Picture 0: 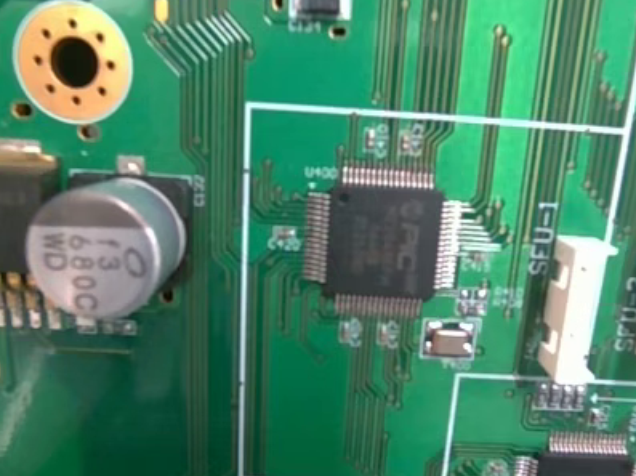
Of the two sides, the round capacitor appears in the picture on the left.
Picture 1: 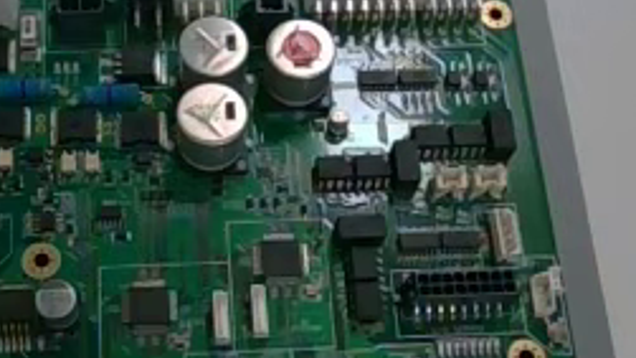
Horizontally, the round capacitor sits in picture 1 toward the left.
